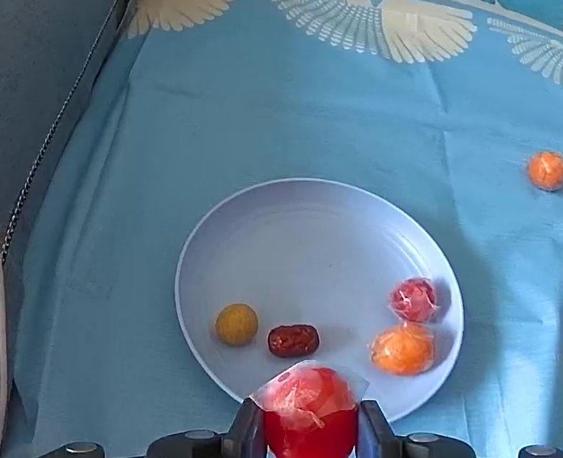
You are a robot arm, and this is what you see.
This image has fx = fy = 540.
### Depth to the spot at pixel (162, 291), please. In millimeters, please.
350 millimetres

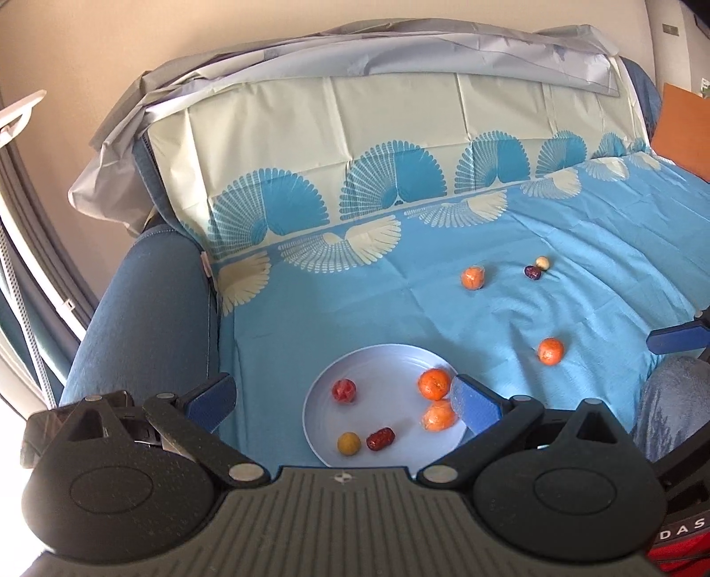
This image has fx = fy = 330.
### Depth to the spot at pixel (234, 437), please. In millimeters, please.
369 millimetres

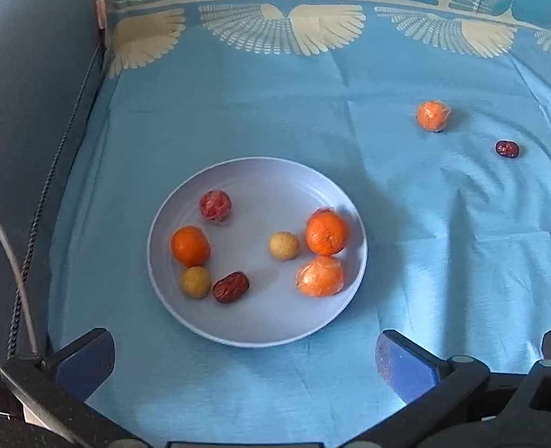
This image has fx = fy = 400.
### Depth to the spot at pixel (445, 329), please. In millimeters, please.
316 millimetres

